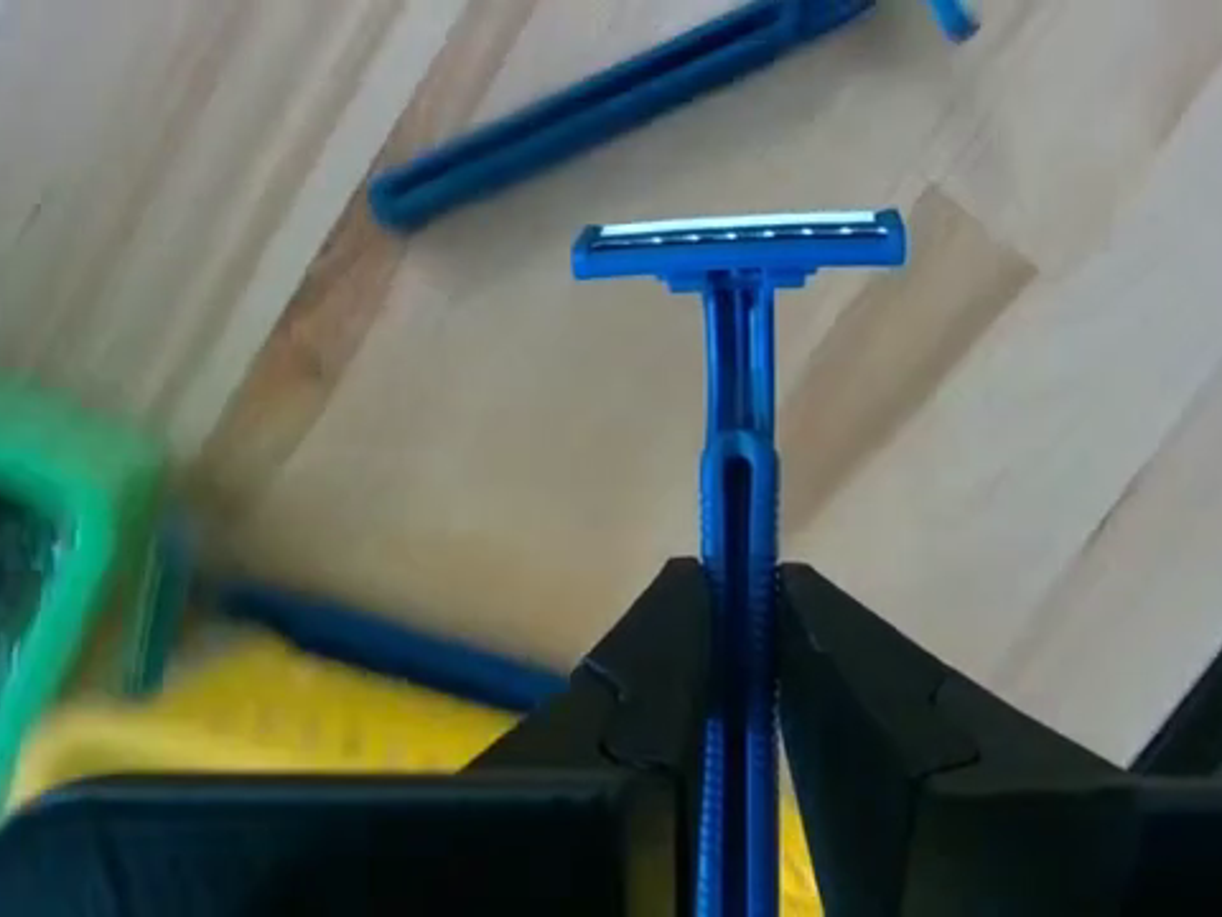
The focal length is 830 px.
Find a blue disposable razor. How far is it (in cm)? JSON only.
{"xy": [637, 90], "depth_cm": 15.5}
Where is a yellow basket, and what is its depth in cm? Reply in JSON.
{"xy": [271, 711], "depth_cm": 14.3}
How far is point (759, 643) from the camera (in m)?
0.094
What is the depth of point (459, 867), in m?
0.035
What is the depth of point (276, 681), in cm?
15.5
